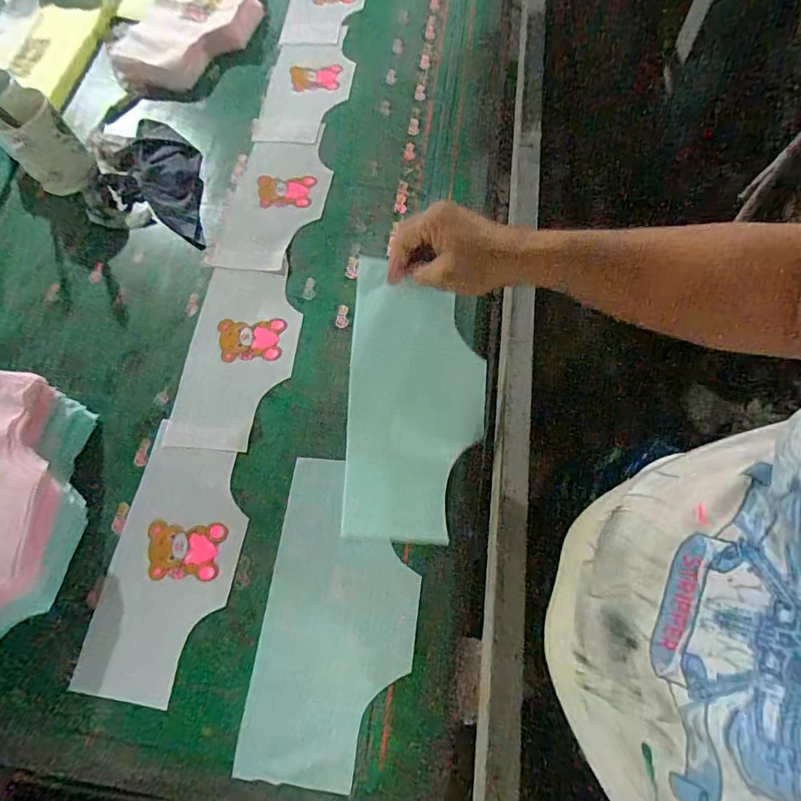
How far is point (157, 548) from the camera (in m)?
0.511
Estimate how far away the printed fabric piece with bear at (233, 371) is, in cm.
60.9
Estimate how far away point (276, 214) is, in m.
0.697
